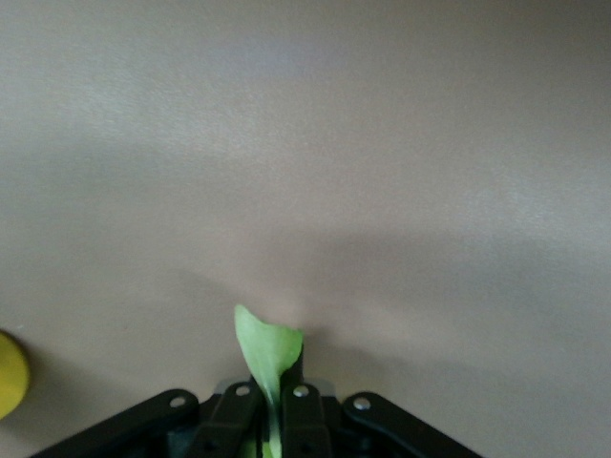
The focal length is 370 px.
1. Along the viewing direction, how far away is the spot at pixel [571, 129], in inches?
6.1 in.
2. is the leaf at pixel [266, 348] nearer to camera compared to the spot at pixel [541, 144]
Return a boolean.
True
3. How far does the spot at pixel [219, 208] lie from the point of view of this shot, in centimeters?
16.3 cm.
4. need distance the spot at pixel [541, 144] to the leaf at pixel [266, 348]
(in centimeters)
14.1 cm.
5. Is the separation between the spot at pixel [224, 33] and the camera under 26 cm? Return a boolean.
True
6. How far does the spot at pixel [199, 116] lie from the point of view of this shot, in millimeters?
161 mm.
